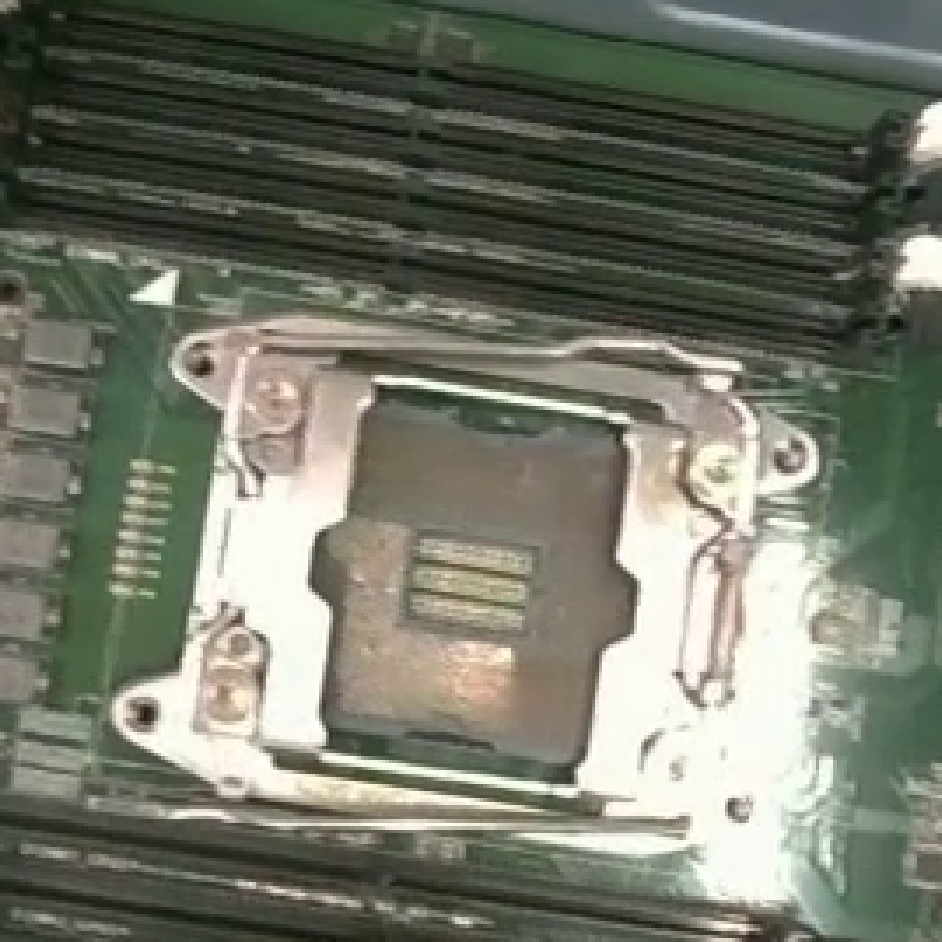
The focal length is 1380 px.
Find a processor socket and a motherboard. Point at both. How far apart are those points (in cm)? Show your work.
Processor socket: pixel (474, 600), depth ≈ 21.6 cm
Motherboard: pixel (225, 534), depth ≈ 21.6 cm
Offset across the image ≈ 4.0 cm
Depth offset = 21.6 − 21.6 = 0.0 cm
Distance = √(offset across the image² + depth offset²) = √(4.0² + 0.0²) = 4.0 cm
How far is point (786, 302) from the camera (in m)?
0.220
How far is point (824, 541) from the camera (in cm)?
22.0
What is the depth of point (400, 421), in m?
0.217
